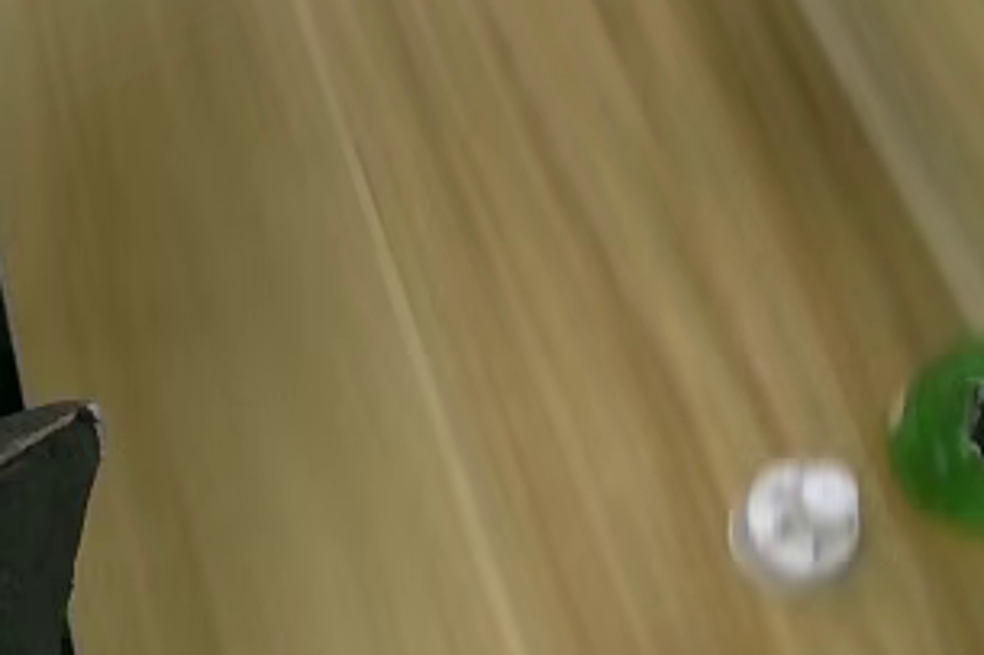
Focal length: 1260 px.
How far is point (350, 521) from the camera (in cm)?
31.0
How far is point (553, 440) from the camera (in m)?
0.319
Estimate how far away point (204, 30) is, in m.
0.361
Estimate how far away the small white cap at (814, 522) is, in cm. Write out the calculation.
Real span ≈ 3.1 cm
Opposite edges: (733, 522), (859, 522)
Span in pixels = 859 − 733 = 126 px
Distance from the camera = focal length × real span ÷ span in pixels = 1260 × 3.1 ÷ 126 = 31.0 cm
